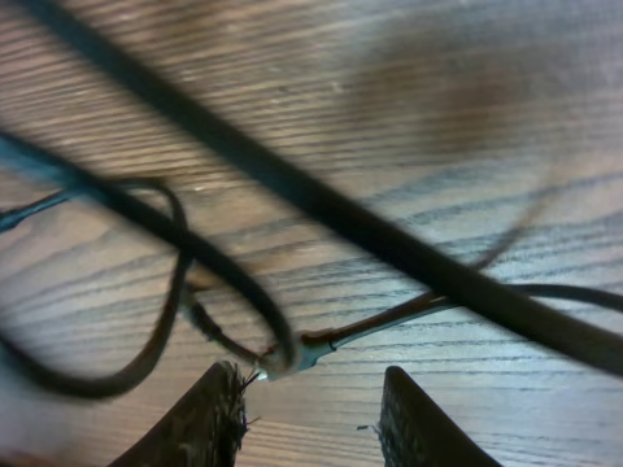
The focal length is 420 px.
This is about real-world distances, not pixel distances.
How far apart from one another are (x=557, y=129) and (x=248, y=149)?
0.101 meters

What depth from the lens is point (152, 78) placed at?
156mm

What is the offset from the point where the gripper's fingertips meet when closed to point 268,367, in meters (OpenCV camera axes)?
(-0.021, 0.028, 0.102)

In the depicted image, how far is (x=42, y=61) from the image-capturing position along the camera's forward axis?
0.169 metres

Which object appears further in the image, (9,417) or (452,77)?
(9,417)

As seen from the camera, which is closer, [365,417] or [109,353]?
[365,417]

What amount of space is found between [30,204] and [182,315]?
0.303ft

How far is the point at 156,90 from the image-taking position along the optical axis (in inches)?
6.21

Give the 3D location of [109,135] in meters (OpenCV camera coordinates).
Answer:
(-0.083, -0.040, 0.173)

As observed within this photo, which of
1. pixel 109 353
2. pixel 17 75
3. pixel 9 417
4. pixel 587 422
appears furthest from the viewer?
pixel 9 417

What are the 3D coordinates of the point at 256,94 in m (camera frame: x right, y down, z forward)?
(-0.019, -0.048, 0.146)

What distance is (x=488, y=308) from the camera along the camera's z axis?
14.9cm

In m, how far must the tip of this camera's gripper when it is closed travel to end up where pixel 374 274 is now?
0.071

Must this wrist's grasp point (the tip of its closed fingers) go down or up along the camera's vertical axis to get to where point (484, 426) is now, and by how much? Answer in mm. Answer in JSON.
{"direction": "down", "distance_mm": 44}

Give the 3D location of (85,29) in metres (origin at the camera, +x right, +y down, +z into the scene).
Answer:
(-0.085, -0.077, 0.157)

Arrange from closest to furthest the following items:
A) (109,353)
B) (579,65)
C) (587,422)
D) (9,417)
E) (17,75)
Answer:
(579,65), (587,422), (17,75), (109,353), (9,417)

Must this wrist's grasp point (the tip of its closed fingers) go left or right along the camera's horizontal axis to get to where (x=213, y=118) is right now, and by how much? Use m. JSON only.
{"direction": "left", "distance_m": 0.037}

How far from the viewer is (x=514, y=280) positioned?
142 millimetres

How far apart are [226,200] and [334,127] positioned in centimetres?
5.4

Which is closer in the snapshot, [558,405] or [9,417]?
[558,405]

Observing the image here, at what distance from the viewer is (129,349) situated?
0.741ft

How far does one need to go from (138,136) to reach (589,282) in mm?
172

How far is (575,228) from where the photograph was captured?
129 millimetres

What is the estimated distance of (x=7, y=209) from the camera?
0.213 m

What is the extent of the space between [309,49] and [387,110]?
0.104 ft

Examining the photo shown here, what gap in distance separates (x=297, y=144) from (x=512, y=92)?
0.069 metres

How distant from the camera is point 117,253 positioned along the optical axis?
199 mm
